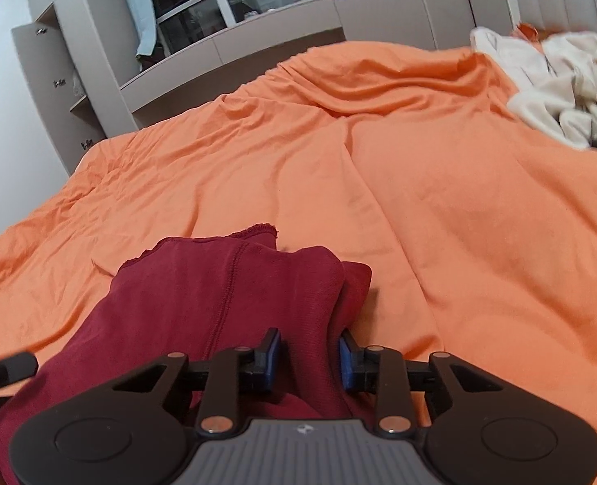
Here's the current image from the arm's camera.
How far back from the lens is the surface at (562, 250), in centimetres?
15

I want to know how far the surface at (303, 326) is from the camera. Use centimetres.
12

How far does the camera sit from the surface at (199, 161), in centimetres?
65

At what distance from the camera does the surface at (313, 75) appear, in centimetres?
65

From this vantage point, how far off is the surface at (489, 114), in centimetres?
34

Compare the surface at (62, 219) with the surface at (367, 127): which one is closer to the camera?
surface at (367, 127)

